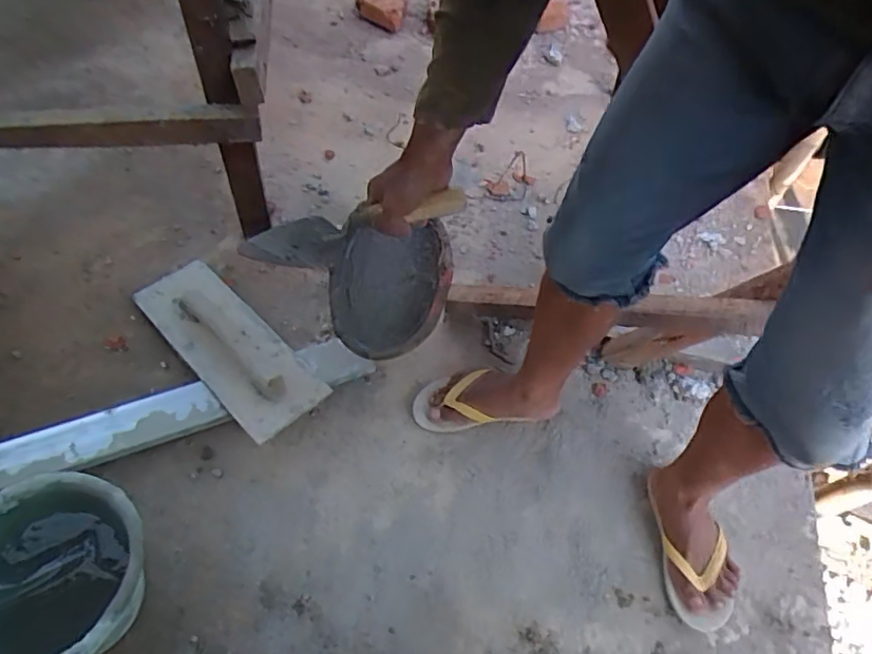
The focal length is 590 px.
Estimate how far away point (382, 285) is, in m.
0.904
